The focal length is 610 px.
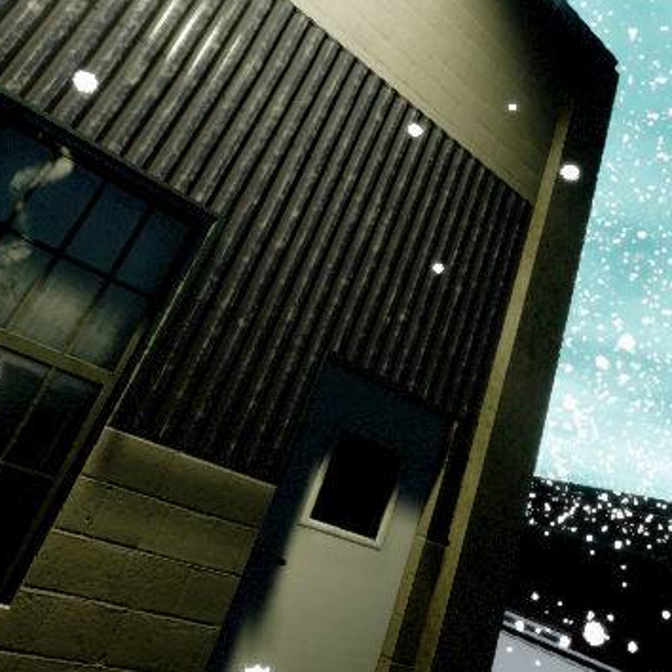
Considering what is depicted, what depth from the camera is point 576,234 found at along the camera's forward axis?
6.41 metres

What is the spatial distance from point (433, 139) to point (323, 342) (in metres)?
2.28

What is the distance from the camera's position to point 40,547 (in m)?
4.03

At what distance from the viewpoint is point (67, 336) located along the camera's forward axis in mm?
4172

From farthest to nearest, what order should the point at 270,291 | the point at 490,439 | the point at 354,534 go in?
the point at 490,439
the point at 354,534
the point at 270,291

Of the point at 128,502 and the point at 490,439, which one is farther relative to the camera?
the point at 490,439

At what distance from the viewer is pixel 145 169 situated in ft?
13.9

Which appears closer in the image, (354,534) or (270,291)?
(270,291)

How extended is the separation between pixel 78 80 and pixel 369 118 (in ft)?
8.82

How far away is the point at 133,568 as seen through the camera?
4251mm

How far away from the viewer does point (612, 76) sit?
22.9 feet

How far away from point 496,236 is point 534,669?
1498 cm

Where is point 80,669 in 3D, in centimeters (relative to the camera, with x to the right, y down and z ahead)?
(-139, 182, 411)

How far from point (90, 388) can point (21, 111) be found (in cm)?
178

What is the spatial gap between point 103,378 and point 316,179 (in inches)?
82.7

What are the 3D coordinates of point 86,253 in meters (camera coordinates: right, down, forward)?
(-1.59, -0.58, 4.22)

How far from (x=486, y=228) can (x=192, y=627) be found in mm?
4041

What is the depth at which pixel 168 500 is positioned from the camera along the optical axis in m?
4.35

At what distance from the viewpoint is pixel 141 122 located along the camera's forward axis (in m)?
4.22

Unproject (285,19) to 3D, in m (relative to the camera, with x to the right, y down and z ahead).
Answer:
(-0.42, -2.63, 4.78)

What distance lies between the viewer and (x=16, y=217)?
4.01 m

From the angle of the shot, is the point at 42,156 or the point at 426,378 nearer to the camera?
the point at 42,156

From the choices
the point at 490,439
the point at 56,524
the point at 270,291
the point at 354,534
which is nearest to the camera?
the point at 56,524
